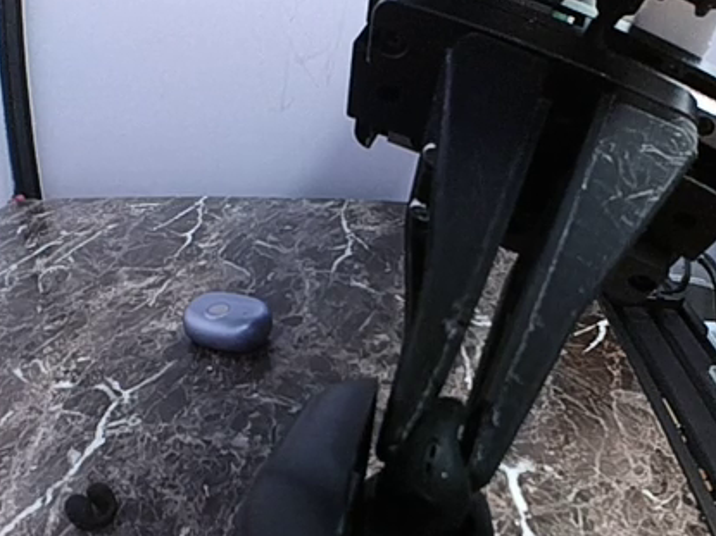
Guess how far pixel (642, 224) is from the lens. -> 3.8 inches
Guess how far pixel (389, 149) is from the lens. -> 28.8 inches
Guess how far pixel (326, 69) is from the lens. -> 27.7 inches
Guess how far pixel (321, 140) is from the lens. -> 29.1 inches
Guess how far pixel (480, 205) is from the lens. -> 3.9 inches
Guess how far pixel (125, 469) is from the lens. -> 11.2 inches
